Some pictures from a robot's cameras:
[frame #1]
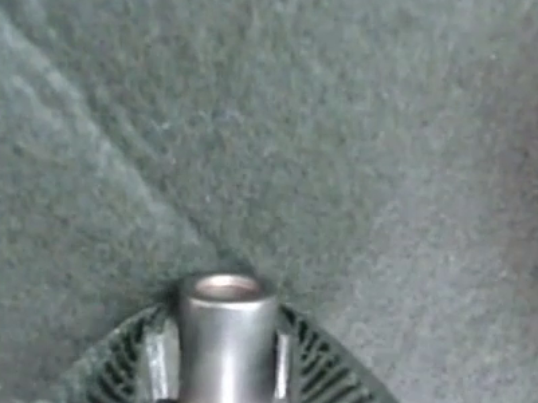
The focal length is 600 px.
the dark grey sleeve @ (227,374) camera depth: 11.7 centimetres
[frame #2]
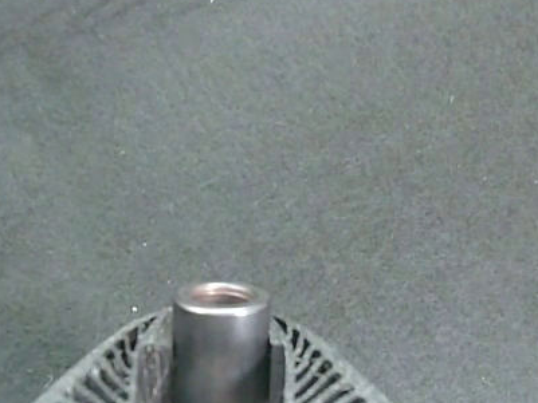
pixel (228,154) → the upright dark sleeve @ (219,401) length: 10.2 centimetres
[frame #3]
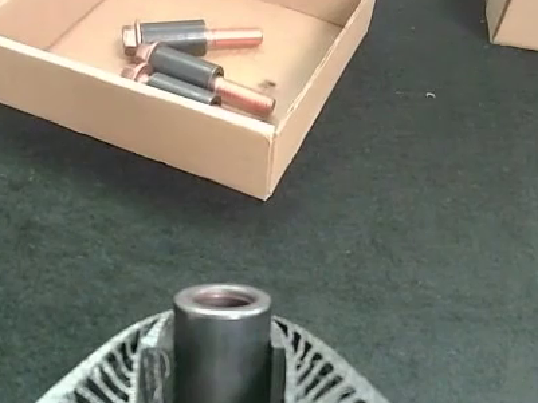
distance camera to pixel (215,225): 26.7 centimetres
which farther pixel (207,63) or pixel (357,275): Pixel (207,63)
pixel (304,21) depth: 37.3 centimetres
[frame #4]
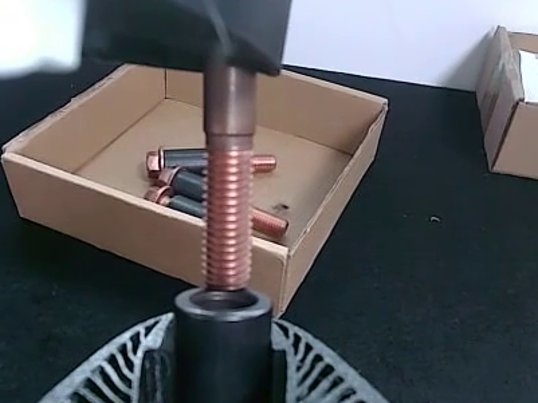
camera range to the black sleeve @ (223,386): 11.5 centimetres
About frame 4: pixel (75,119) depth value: 34.4 centimetres
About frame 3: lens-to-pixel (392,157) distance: 30.6 centimetres
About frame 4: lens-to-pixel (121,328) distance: 27.0 centimetres
